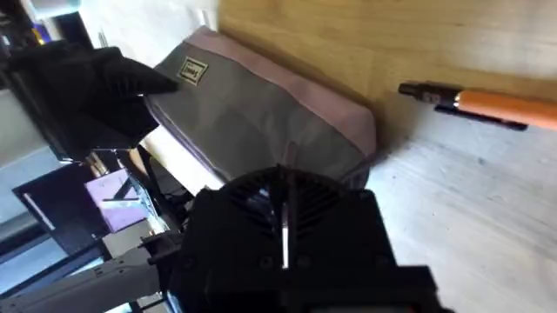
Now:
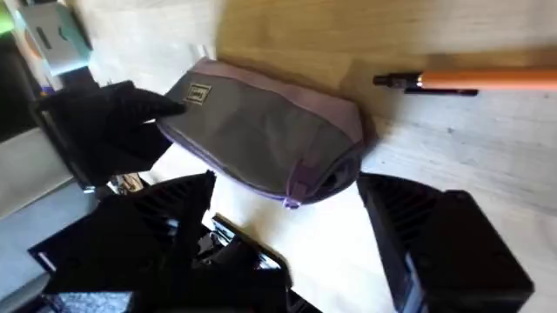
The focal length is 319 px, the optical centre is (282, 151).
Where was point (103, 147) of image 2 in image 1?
[82, 120]
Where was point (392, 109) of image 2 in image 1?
[414, 123]
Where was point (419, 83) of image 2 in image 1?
[455, 103]
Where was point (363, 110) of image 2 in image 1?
[380, 119]
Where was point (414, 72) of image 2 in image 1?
[450, 88]
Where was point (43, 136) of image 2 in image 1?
[14, 99]
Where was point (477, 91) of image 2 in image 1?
[526, 126]
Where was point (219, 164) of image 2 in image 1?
[210, 165]
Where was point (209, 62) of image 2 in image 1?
[208, 33]
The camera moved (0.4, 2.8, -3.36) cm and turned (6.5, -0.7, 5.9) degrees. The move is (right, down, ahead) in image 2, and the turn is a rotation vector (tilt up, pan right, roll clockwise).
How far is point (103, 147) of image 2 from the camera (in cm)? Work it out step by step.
In image 1: (82, 120)
Lens distortion: small
Corrected for the turn = (82, 120) rotated by (-6.5, 0.7, -5.9) degrees = (87, 177)
Parallax in y = 177 - 147 = 30 px
Pixels from centre = 177 - 151 = 26 px
Depth = (focal length * move down - pixels from centre * move ahead) / parallax = (319 * 2.8 - 26 * (-3.36)) / 30 = (893.2 - (-87.36)) / 30 = 980.56 / 30 = 32.7 cm
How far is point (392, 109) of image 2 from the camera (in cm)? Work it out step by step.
In image 1: (414, 123)
Lens distortion: small
Corrected for the turn = (414, 123) rotated by (-6.5, 0.7, -5.9) degrees = (416, 146)
Parallax in y = 146 - 109 = 37 px
Pixels from centre = 146 - 151 = -5 px
Depth = (focal length * move down - pixels from centre * move ahead) / parallax = (319 * 2.8 - (-5) * (-3.36)) / 37 = (893.2 - 16.8) / 37 = 876.4 / 37 = 23.7 cm
